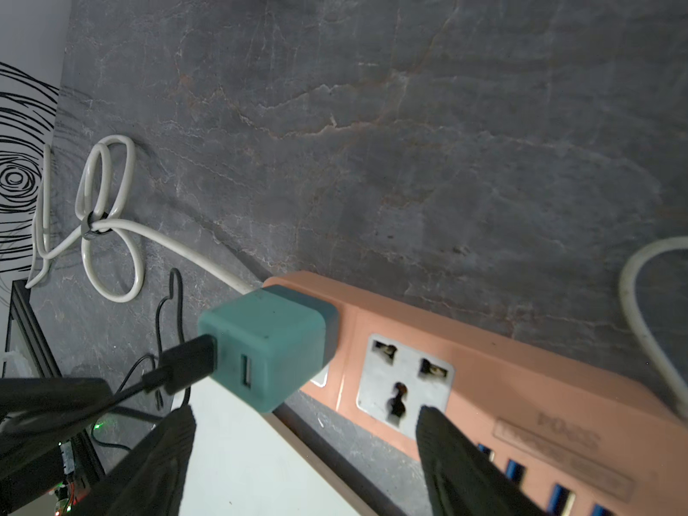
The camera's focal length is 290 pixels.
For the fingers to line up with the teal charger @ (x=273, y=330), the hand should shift 1.3 centimeters left.
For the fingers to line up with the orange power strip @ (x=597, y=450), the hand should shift 8.6 centimeters right.
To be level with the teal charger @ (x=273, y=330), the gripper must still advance 2.1 centimeters.
